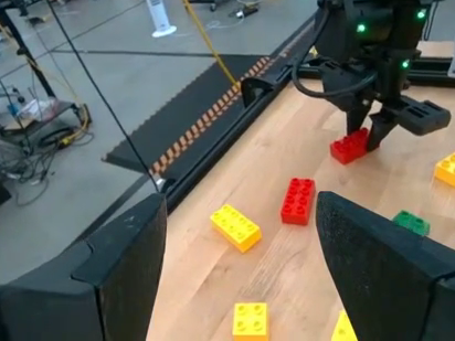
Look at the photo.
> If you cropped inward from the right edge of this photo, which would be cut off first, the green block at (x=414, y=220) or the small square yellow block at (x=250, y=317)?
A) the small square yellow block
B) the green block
B
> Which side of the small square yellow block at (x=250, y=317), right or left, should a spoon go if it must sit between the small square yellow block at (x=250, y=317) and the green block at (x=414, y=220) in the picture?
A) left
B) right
B
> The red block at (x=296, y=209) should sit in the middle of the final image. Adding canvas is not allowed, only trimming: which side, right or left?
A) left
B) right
A
